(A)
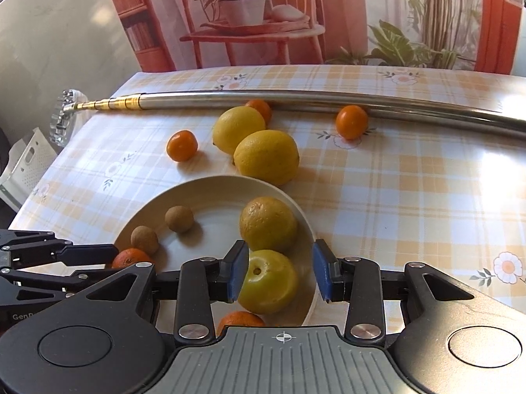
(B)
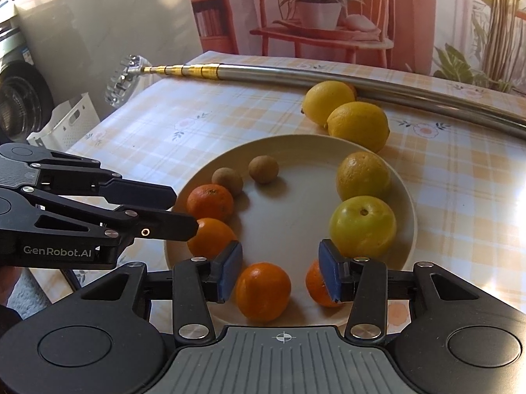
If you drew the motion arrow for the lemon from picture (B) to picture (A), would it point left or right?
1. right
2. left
2. left
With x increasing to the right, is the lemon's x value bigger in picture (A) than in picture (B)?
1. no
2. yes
1. no
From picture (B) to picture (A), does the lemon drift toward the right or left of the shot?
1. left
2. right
1. left
